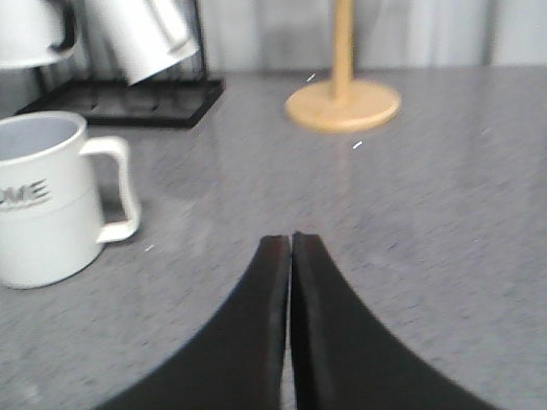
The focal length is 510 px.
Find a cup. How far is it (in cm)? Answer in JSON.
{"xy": [24, 165], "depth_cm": 32.0}
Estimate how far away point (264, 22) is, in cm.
75.6
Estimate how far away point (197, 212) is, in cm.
42.9
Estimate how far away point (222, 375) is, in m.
0.06
